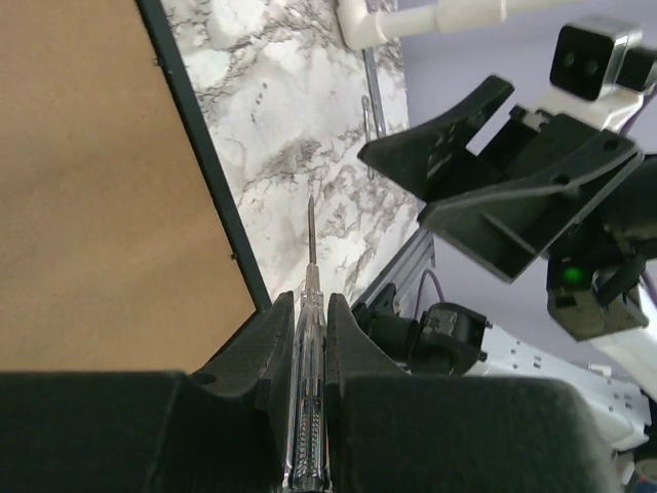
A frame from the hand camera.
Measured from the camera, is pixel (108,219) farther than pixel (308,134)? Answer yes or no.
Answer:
no
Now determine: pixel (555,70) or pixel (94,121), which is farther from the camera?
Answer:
pixel (555,70)
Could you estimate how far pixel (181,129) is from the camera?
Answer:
about 267mm
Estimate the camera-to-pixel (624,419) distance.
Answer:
about 429mm
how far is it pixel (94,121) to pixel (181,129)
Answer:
about 58mm
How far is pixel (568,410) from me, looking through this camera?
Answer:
about 33mm
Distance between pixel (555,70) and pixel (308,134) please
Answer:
about 230mm
